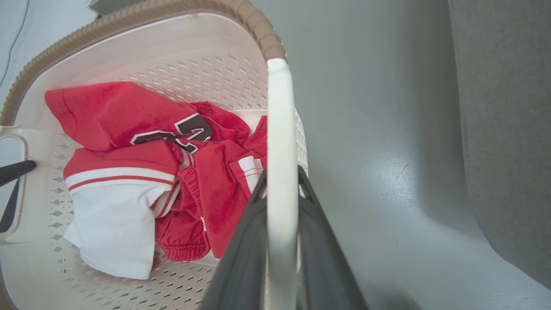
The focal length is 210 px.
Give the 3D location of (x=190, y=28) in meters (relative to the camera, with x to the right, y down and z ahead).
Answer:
(-0.059, -0.087, 0.144)

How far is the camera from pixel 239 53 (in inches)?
6.33

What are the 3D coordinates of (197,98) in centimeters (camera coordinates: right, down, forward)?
(-8.5, -6.1, 23.0)

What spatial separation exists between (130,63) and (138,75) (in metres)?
0.016

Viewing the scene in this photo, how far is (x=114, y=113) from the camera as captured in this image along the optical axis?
0.194m

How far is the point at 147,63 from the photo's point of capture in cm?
17.9

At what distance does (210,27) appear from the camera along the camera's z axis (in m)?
0.140

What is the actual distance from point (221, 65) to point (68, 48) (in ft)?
0.402

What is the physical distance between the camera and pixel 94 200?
0.202 meters

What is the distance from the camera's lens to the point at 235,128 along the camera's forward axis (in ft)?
0.790

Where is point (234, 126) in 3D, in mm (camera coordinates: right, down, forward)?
(-47, -31, 241)

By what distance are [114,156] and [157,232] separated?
9.1cm

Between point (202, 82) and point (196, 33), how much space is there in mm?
58

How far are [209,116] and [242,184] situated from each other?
0.088 meters

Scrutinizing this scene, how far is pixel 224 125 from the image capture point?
0.779ft

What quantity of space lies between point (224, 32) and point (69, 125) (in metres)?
0.189

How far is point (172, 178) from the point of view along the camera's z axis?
214mm

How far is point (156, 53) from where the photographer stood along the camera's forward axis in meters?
0.169
